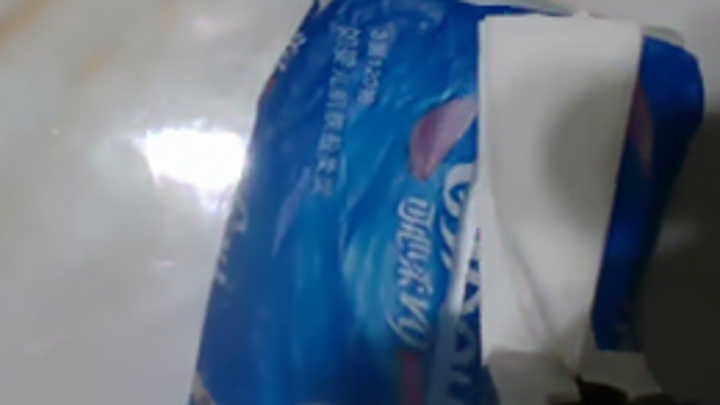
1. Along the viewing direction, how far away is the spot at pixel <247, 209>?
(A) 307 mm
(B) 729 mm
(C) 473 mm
(A)
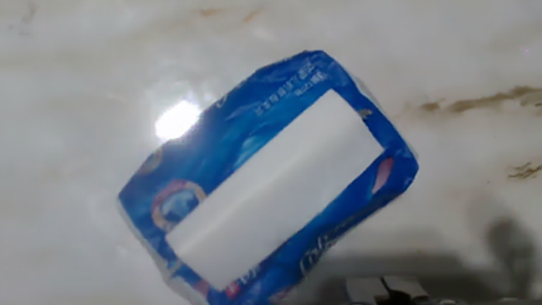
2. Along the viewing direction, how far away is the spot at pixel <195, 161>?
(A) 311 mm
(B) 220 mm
(A)
